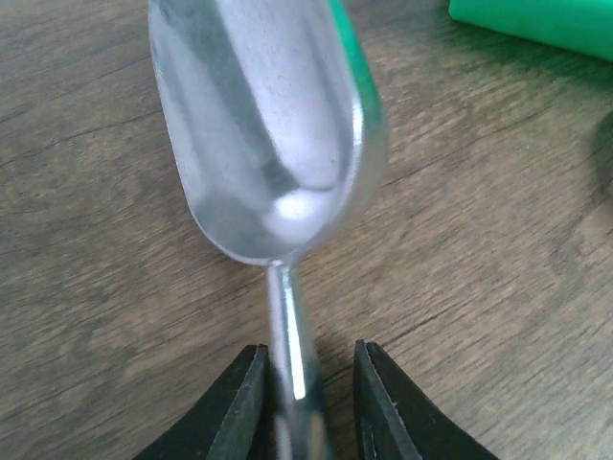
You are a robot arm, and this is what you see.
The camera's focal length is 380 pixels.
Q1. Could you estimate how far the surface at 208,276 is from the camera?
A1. Approx. 0.113 metres

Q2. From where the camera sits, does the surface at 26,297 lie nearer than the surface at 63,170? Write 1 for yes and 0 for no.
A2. 1

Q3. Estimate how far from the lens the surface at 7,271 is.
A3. Approx. 0.116 metres

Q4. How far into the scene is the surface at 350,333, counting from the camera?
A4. Approx. 0.103 metres

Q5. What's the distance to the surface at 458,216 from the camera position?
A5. Approx. 0.119 metres

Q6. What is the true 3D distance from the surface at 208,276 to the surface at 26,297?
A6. Approx. 0.055 metres

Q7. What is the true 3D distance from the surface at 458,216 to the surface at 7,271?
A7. Approx. 0.143 metres

